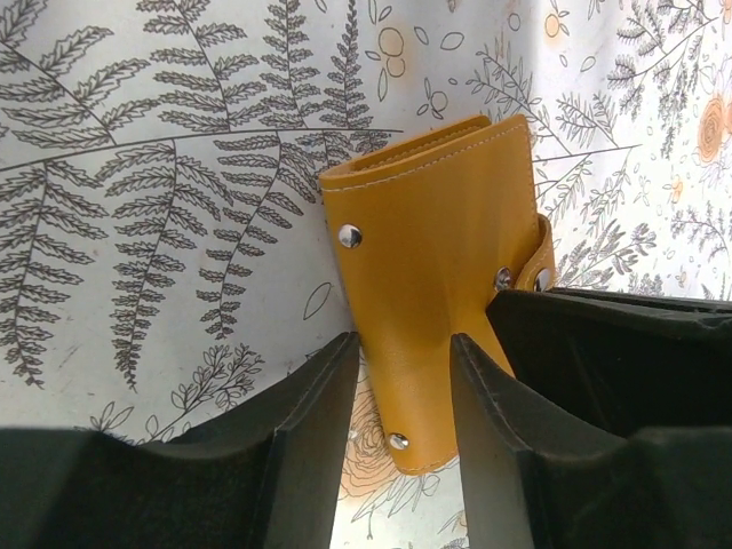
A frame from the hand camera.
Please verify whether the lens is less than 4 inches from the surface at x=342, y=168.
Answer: no
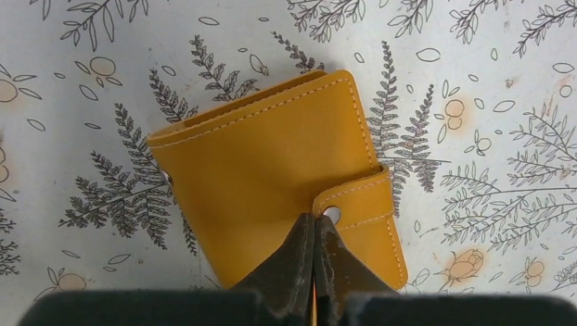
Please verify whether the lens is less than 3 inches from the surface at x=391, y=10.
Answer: no
